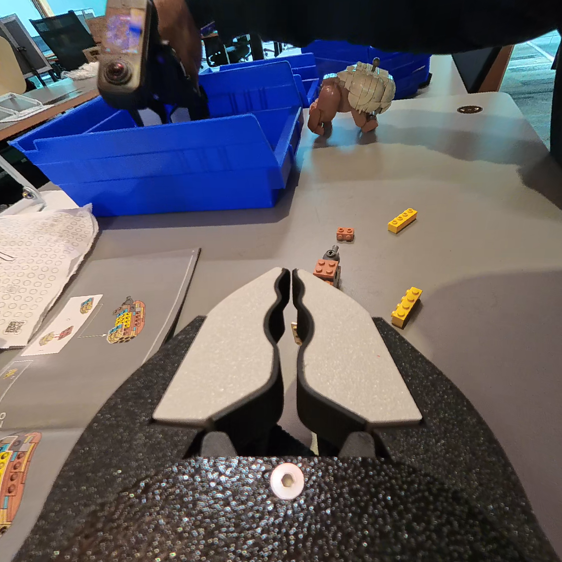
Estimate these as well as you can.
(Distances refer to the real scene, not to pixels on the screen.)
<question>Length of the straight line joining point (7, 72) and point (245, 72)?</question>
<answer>~181.6 centimetres</answer>
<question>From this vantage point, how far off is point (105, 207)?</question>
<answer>~37.4 centimetres</answer>
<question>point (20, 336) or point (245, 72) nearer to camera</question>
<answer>Point (20, 336)</answer>
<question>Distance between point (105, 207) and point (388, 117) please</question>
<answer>~46.0 centimetres</answer>
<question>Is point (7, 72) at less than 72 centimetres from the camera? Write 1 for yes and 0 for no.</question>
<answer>0</answer>
